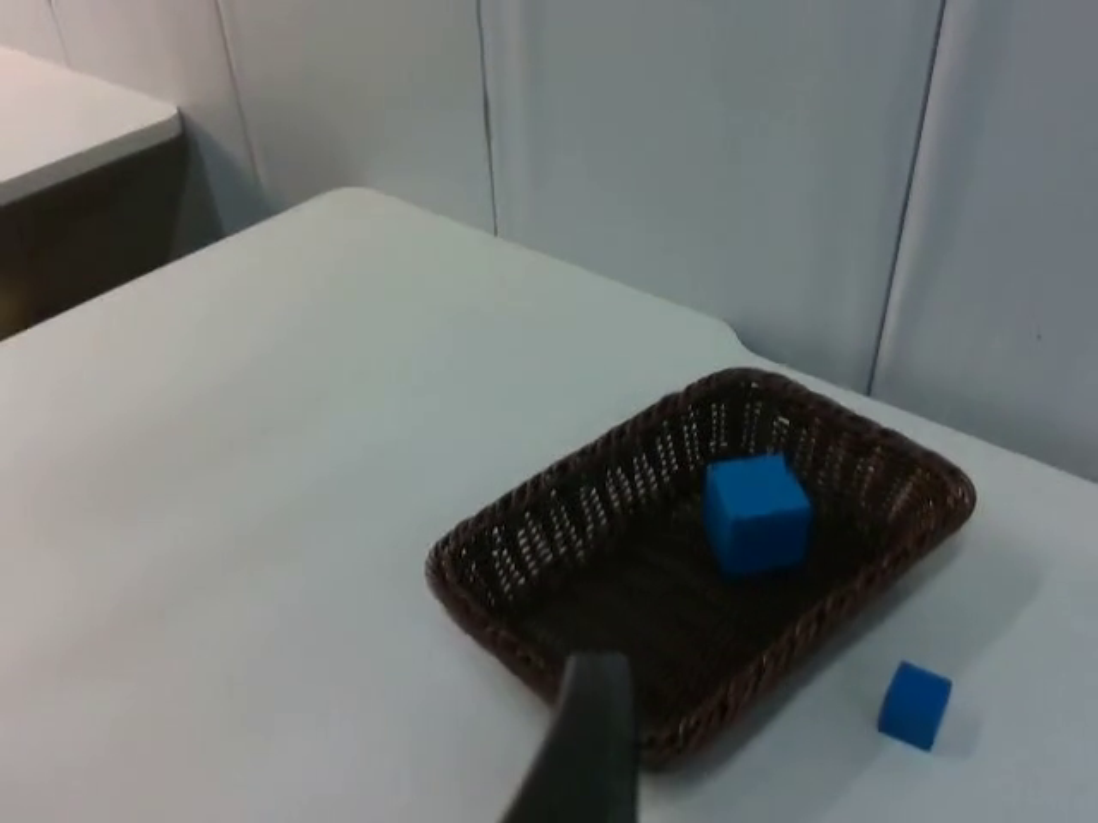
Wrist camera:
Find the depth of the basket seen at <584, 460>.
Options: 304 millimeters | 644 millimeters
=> 644 millimeters
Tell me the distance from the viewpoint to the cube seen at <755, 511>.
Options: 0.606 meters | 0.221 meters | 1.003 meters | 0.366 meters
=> 0.606 meters
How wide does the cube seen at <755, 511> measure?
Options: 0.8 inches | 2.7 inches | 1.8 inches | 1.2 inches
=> 2.7 inches
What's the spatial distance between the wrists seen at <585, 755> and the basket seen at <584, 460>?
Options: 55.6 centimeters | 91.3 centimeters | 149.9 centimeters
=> 55.6 centimeters
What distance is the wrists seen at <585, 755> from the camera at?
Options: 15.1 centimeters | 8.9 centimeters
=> 8.9 centimeters
